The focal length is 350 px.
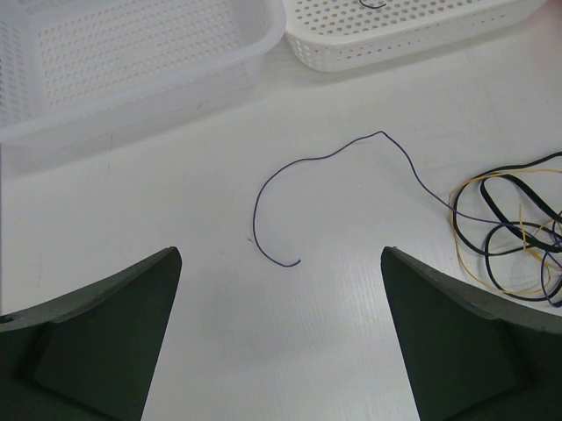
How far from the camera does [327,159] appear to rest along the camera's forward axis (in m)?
0.392

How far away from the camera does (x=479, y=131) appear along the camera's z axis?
1.268ft

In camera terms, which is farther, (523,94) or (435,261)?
(523,94)

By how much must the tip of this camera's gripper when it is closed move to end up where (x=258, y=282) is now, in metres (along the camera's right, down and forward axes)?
(-0.024, 0.054, 0.218)

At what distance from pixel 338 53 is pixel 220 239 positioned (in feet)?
0.766

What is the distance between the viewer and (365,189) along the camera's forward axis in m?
0.382

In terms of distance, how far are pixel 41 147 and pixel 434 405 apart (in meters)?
0.450

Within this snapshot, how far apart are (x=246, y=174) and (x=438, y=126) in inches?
8.92

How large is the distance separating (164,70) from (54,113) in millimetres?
153

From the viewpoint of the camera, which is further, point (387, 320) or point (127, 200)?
point (127, 200)

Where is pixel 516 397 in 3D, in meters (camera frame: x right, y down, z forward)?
(0.045, 0.035, 0.065)

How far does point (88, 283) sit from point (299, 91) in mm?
330

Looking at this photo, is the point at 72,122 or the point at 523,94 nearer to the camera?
the point at 72,122

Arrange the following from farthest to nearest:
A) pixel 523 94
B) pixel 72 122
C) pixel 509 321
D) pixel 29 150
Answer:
pixel 29 150 → pixel 523 94 → pixel 72 122 → pixel 509 321

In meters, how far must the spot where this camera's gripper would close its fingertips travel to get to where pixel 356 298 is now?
0.232

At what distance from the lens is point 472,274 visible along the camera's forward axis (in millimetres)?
353

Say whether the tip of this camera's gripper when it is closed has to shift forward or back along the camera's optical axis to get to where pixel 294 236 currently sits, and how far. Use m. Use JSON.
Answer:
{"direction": "forward", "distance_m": 0.226}

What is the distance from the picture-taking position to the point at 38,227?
1.324 feet

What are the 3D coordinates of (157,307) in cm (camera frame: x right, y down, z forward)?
(-4.5, 3.3, 12.4)

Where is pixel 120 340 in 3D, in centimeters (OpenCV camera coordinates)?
(-4.6, 3.5, 9.7)

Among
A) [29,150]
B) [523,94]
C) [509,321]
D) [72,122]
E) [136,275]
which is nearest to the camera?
[509,321]

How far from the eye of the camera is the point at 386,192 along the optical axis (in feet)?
1.243

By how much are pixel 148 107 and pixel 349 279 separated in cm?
28.0

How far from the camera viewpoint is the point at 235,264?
374mm

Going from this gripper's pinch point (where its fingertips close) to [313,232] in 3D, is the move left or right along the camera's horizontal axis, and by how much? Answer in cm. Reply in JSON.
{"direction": "right", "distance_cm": 3.5}

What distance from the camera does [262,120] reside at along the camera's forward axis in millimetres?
409

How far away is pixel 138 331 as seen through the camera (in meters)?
0.108
